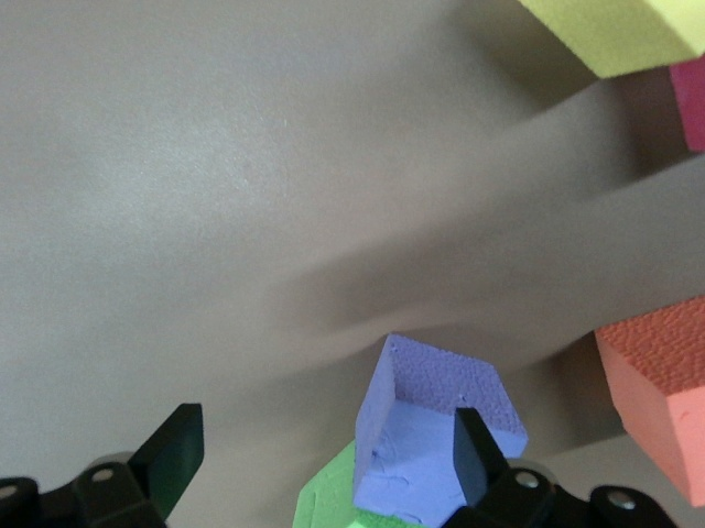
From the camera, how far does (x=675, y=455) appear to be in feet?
0.599

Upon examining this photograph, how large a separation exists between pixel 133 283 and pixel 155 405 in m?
0.076

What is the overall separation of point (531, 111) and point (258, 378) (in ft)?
0.639

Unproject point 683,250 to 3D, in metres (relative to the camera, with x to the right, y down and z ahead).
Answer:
(0.162, -0.009, 0.209)

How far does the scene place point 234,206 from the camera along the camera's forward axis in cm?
20.9

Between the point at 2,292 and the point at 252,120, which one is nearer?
the point at 252,120

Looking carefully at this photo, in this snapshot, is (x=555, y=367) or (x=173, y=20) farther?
(x=555, y=367)

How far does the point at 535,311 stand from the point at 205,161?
7.16 inches

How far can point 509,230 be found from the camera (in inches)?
8.19

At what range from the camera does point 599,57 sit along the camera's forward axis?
0.560 feet

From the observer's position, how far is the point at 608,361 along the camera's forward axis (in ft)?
0.720

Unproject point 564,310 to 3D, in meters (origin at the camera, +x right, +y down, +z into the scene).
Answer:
(0.108, 0.022, 0.221)

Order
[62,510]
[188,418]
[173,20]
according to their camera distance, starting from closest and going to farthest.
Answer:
[62,510] → [188,418] → [173,20]

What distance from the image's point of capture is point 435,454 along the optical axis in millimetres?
179

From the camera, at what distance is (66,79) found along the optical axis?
7.59 inches

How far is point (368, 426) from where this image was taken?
207mm

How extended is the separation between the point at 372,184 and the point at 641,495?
5.98 inches

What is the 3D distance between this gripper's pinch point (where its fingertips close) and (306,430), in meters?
0.093

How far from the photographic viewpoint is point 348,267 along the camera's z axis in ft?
0.712

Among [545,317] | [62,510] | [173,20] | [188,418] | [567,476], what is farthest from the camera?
[567,476]

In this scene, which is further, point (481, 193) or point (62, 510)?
point (481, 193)

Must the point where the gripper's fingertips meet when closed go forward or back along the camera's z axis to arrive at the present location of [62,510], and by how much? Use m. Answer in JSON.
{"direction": "back", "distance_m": 0.065}

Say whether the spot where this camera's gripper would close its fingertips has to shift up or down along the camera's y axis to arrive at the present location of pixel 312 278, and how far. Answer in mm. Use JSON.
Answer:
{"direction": "up", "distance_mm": 57}

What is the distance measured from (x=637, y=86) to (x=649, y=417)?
149 mm

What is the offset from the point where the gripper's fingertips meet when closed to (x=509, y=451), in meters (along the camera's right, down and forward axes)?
(0.074, 0.014, 0.013)

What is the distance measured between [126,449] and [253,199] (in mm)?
179

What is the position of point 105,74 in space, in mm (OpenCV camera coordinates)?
(-114, -88, 192)
